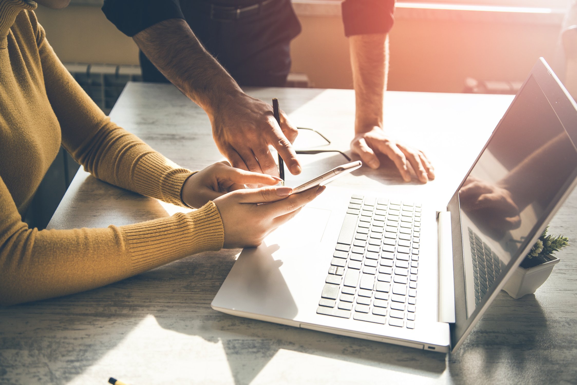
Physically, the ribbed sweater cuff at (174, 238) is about fifteen centimetres in length.
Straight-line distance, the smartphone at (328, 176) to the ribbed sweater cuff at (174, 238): twenty-five centimetres.
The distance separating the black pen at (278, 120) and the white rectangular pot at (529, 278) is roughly fifty centimetres.
